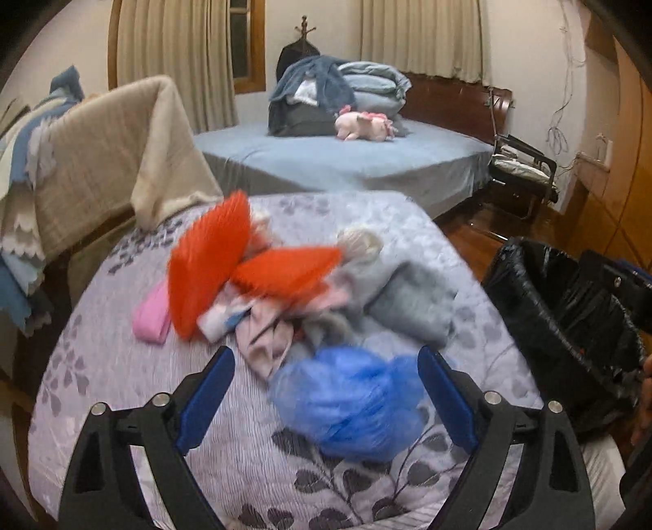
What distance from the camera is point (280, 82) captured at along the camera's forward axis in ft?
3.60

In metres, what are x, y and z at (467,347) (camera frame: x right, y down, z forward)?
(0.136, 0.067, 0.207)

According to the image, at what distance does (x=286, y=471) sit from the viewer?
0.13m

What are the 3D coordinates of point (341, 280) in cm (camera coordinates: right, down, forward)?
(1.5, 0.2, 24.0)

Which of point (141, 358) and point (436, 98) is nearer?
point (141, 358)

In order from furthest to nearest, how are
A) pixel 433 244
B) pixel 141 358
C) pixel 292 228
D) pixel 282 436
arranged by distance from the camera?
pixel 292 228, pixel 433 244, pixel 141 358, pixel 282 436

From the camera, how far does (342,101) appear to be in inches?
44.34

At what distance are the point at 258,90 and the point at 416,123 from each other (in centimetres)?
171.9

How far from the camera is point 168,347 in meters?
0.21

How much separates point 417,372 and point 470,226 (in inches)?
61.86

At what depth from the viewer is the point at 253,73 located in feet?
6.40

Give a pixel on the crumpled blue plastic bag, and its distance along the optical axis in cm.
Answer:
[351,404], 13.5 cm

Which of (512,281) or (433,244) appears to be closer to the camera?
(512,281)

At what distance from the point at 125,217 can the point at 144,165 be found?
165 millimetres

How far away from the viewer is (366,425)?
0.419ft

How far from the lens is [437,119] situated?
74.17 inches

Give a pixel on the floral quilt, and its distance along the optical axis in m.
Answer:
[128, 377], 0.174 m

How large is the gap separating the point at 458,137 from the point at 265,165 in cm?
157.7

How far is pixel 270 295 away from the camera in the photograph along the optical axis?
0.20 metres
